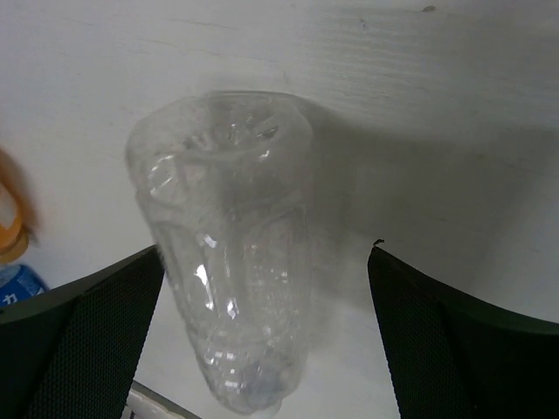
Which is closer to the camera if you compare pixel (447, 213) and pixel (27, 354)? Pixel (27, 354)
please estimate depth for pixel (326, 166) Approx. 0.145 m
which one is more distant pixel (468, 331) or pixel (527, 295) Pixel (527, 295)
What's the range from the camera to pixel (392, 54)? Approx. 0.110 m
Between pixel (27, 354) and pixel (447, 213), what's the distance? Approx. 0.138 m
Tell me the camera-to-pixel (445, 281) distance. Approx. 0.154 m
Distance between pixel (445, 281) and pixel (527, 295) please Approx. 0.031 m
